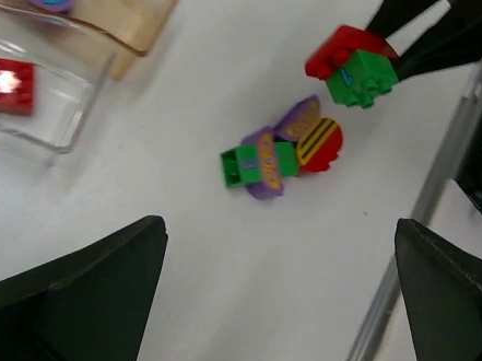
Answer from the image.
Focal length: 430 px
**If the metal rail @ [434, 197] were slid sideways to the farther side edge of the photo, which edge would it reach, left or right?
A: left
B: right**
A

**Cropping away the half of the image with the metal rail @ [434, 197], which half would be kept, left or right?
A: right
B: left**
B

